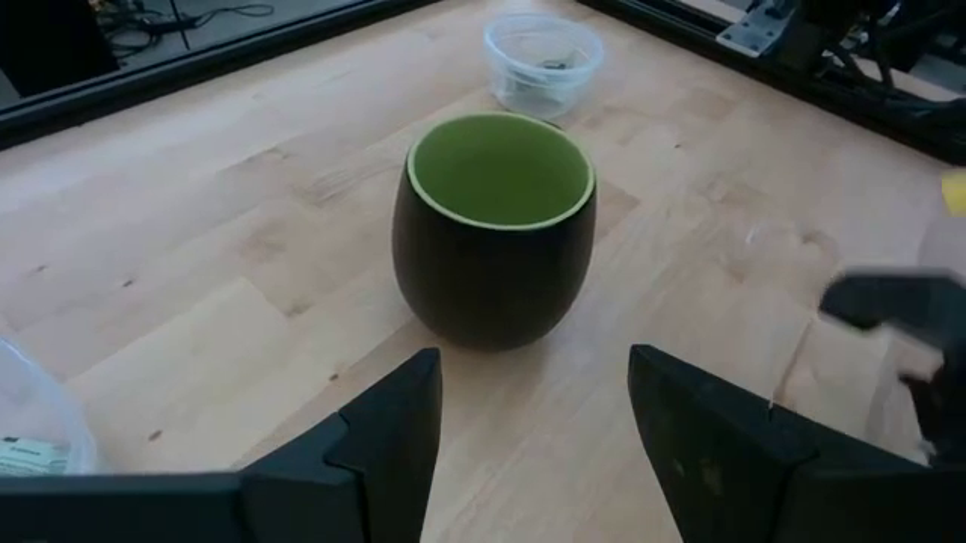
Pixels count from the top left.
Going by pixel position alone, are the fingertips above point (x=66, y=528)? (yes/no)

yes

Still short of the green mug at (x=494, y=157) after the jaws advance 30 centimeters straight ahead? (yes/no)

no

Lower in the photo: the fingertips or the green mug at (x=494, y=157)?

the fingertips

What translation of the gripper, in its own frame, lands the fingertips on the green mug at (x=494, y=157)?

0.7 centimeters to the left; 2.7 centimeters up; 16.5 centimeters forward

